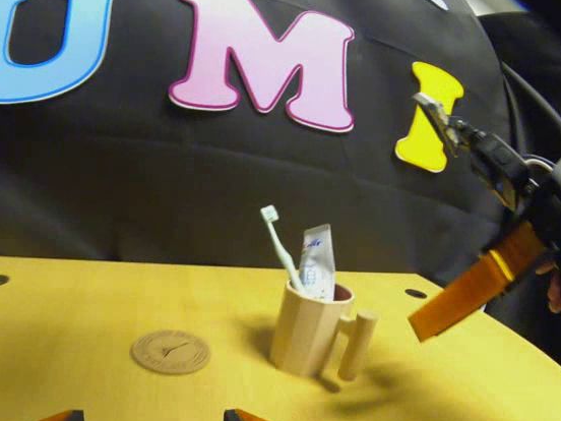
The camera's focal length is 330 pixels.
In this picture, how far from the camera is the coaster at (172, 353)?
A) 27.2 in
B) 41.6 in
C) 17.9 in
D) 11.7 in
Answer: D)
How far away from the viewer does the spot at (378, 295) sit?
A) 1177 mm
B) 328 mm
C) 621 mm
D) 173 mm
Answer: C)
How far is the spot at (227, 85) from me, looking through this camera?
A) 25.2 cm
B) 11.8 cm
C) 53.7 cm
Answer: C)
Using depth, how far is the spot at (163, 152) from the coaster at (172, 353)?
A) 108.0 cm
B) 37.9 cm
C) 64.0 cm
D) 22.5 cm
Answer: B)
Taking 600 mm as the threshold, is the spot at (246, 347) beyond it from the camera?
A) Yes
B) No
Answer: B)
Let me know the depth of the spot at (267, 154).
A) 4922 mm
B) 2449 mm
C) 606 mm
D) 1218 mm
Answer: C)
